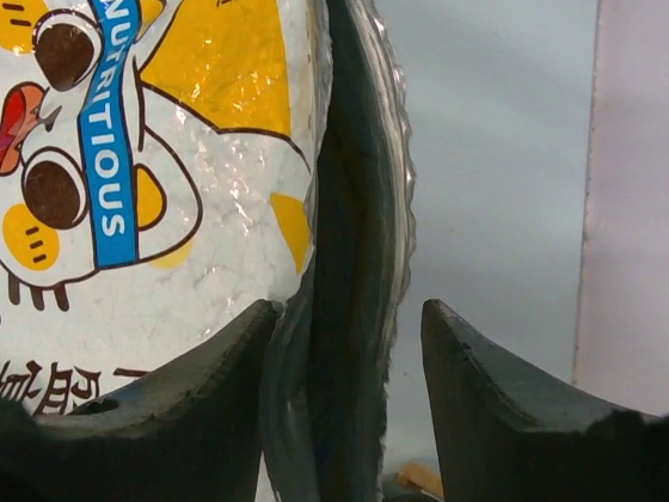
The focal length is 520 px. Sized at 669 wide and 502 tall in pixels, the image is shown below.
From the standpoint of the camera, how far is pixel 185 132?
0.468ft

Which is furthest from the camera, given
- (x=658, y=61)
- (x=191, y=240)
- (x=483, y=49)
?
(x=658, y=61)

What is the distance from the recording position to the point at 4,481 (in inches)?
1.59

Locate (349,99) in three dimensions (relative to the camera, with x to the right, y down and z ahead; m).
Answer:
(0.004, -0.041, 0.139)

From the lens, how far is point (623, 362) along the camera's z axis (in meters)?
0.57

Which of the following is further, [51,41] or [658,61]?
[658,61]

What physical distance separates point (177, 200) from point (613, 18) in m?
0.70

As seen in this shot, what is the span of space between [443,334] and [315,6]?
86 millimetres

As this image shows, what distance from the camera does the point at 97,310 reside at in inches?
6.67

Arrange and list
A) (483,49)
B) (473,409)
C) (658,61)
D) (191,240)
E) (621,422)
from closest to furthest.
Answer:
(621,422) < (473,409) < (191,240) < (483,49) < (658,61)

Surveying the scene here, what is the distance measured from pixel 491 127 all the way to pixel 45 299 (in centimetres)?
46.7

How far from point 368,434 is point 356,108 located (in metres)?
0.10

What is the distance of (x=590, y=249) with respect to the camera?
0.62 metres

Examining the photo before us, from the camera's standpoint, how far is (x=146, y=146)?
0.482ft

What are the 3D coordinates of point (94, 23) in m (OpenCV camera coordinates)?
(-0.074, -0.071, 0.160)

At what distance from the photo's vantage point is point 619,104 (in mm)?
619

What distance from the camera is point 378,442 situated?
6.16 inches

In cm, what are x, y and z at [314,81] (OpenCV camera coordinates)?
(-0.5, -4.2, 12.9)

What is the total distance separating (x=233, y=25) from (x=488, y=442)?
116 millimetres

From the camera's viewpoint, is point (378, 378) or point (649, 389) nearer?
point (378, 378)

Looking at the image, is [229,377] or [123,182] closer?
[229,377]

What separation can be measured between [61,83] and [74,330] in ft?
0.27

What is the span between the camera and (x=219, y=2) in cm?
13.5
